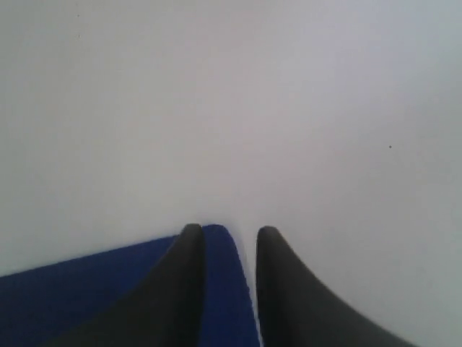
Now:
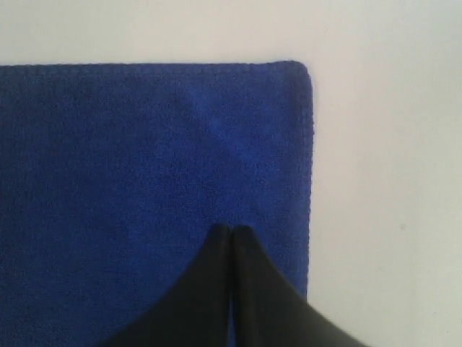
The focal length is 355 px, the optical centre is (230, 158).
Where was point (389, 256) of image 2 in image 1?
out of view
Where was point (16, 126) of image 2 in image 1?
out of view
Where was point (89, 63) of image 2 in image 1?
[12, 272]
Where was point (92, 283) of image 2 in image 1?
out of view
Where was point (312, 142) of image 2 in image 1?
[250, 300]
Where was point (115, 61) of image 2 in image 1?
[38, 264]
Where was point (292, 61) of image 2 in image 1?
[213, 224]
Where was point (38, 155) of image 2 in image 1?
out of view
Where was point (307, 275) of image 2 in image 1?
out of view
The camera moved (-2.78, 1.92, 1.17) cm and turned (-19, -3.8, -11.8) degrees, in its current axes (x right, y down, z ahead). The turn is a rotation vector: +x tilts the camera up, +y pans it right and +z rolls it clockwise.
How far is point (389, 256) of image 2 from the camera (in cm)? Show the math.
Same point in image 1: out of view, so can't triangulate
Depth by eye ≈ 18.6 cm
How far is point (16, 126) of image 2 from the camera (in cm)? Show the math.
Same point in image 1: out of view, so can't triangulate
Depth by eye ≈ 16.7 cm
